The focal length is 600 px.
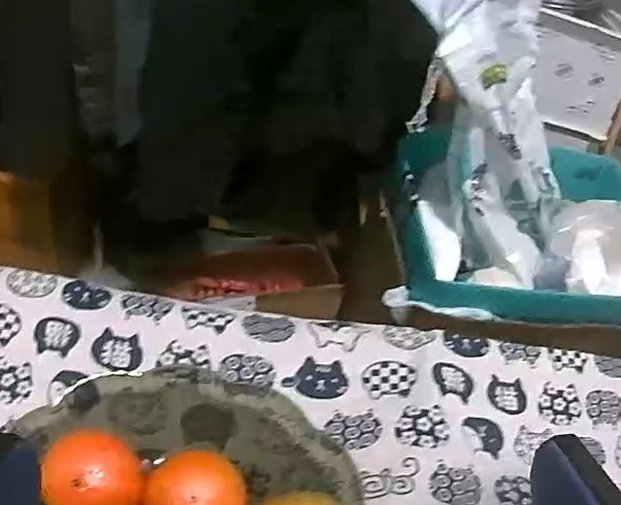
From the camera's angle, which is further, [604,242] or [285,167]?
[285,167]

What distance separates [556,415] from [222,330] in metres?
0.280

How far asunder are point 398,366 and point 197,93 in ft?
1.000

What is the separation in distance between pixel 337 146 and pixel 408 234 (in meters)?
0.131

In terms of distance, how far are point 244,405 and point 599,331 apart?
0.438 metres

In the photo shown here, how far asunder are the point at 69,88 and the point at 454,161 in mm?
421

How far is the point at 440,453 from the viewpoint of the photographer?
15.48 inches

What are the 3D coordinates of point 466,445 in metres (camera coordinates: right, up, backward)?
(0.114, -0.139, -0.407)

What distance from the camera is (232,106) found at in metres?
0.574

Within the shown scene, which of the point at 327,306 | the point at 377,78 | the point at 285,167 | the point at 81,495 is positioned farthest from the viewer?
the point at 327,306

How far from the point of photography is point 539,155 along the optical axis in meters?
0.718

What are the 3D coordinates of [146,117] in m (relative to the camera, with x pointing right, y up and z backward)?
(-0.159, 0.132, -0.556)

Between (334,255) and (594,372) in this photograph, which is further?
(334,255)

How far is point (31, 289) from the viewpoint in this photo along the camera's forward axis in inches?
17.29

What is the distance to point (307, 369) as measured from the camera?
0.444 m

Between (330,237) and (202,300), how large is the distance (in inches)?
8.10

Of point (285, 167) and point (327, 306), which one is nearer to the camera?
point (285, 167)

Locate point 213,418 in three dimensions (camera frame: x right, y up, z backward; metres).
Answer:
(-0.069, -0.118, -0.411)

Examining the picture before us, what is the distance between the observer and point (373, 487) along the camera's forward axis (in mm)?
378

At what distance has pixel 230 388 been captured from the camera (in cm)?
39.8

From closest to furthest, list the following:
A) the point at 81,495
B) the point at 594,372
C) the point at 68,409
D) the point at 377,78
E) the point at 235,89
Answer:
the point at 81,495 → the point at 68,409 → the point at 594,372 → the point at 235,89 → the point at 377,78

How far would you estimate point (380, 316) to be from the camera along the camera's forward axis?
2.284 feet

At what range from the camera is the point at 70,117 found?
23.56 inches
